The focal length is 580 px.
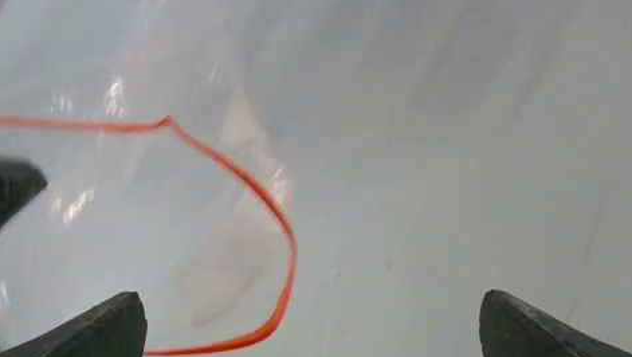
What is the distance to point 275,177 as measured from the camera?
462 mm

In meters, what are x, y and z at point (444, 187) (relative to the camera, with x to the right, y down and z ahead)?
(0.089, 0.007, 0.404)

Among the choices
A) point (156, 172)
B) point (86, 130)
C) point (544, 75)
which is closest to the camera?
point (544, 75)

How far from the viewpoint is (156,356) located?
0.459 meters

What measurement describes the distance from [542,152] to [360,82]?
5.82 inches

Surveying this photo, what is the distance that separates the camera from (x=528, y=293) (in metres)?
0.360

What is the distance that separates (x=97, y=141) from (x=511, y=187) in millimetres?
381

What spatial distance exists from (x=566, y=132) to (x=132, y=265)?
359 mm

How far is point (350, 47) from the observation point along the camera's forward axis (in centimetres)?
47.0

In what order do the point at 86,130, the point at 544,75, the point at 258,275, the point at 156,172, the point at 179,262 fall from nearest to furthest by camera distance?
the point at 544,75, the point at 258,275, the point at 179,262, the point at 156,172, the point at 86,130

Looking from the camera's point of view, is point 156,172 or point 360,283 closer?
point 360,283

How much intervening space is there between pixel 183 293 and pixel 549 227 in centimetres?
28.3

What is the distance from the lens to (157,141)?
0.524 metres

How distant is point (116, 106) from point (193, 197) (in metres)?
0.140

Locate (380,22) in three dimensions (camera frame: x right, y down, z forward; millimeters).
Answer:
(50, -121, 466)

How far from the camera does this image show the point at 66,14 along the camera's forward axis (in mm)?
631

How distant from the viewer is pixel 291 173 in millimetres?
457

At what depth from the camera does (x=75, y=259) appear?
523 mm

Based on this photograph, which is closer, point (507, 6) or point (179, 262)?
point (507, 6)

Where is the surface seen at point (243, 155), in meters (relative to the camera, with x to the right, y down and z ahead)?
(-0.060, -0.018, 0.481)

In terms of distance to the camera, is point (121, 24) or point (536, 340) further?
point (121, 24)

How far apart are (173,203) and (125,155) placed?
0.261ft

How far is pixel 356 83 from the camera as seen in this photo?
1.504 feet
